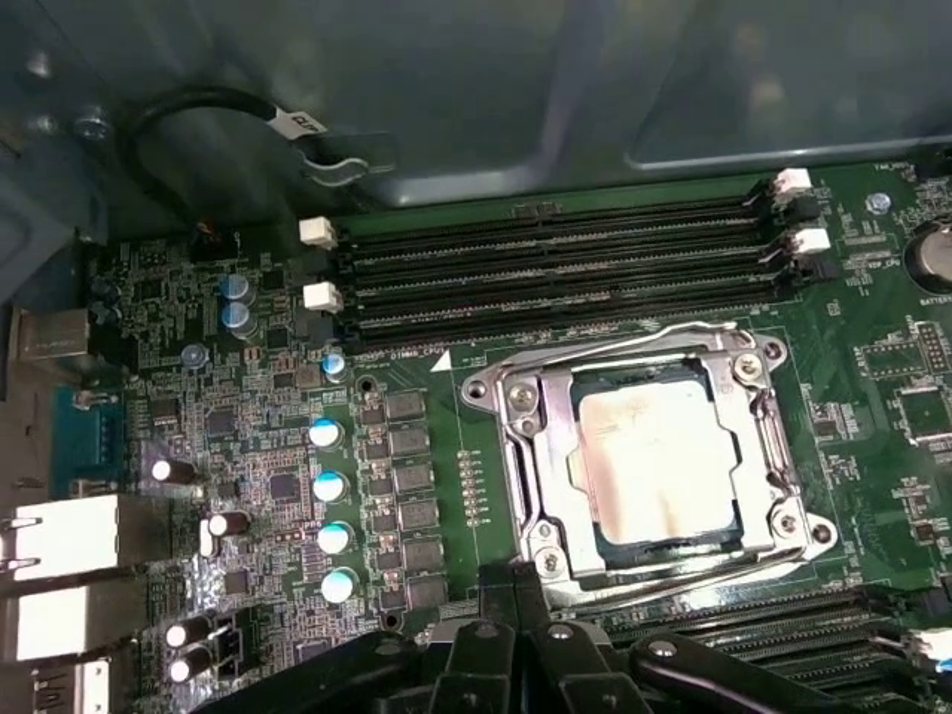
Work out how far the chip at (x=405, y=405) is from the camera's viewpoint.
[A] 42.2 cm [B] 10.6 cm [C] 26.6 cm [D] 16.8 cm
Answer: [D] 16.8 cm
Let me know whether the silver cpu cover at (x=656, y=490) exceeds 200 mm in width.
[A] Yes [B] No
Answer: [B] No
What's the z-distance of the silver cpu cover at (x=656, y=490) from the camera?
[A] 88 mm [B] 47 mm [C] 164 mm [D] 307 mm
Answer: [C] 164 mm
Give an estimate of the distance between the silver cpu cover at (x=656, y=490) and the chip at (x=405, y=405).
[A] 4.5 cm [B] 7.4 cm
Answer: [B] 7.4 cm
